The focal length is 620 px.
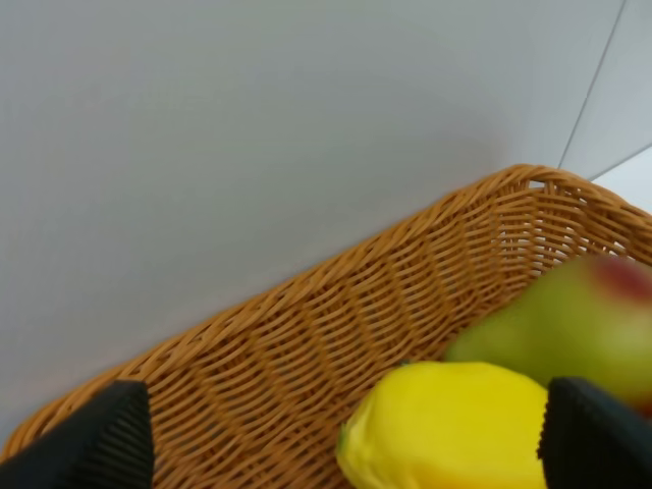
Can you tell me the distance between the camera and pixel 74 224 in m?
0.24

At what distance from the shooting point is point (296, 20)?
0.24 m

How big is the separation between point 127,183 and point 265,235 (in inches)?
3.14

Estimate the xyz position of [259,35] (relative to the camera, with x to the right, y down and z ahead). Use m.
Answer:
(-0.026, -0.079, 0.238)

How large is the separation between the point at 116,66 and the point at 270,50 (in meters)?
0.06

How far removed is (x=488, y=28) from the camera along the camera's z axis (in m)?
0.31

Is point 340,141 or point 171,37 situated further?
point 340,141

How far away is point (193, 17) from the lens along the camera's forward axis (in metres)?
0.22

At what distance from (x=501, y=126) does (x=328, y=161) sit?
0.420 ft

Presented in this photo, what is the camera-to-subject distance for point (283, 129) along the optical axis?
267 mm

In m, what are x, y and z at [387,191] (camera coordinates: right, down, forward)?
(0.033, -0.028, 0.337)

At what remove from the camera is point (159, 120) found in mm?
231

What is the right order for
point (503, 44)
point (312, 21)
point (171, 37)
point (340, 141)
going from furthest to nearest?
point (503, 44) → point (340, 141) → point (312, 21) → point (171, 37)

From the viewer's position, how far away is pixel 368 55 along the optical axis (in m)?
0.27

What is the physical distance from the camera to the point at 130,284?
10.79 inches

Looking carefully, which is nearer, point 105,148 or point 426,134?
point 105,148

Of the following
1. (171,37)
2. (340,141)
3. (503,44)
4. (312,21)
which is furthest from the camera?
(503,44)

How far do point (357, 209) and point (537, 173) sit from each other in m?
0.12

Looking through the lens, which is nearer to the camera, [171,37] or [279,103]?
[171,37]

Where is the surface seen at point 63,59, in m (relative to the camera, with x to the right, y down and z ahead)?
(-0.086, -0.059, 0.203)

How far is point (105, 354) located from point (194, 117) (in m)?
0.13

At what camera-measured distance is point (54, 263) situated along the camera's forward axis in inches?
9.70

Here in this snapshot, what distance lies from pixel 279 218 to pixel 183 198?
55 millimetres
